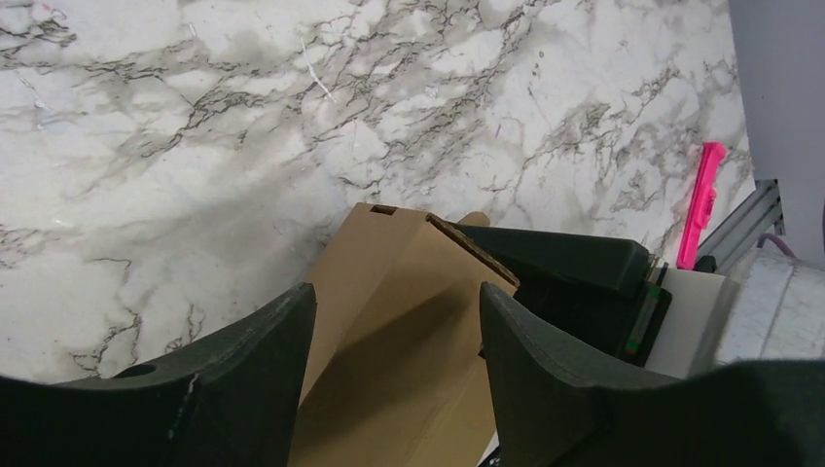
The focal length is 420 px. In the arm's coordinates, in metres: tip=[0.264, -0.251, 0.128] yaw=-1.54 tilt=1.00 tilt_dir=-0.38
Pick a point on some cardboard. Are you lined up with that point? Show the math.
Cardboard: pixel (396, 408)
Spot straight below the gripper: (340, 280)
Gap right in the image ~ 0.005 m
Gap up in the image ~ -0.044 m
Image right, in the arm's axes = (cos(yaw), sin(yaw)) = (cos(-1.54), sin(-1.54)) = (0.031, -1.000)
Image up, in the arm's axes = (-sin(yaw), cos(yaw)) = (1.000, 0.031)
Move = gap right * image right + gap up * image up = 0.005 * (0.031, -1.000) + (-0.044) * (1.000, 0.031) = (-0.044, -0.006) m
Target = tip + move = (0.264, -0.251) + (-0.044, -0.006) = (0.220, -0.257) m
Length of the move = sqrt((-0.044)**2 + (-0.006)**2) = 0.044 m
Lined up (within 0.02 m)? 0.044 >= 0.02, so no
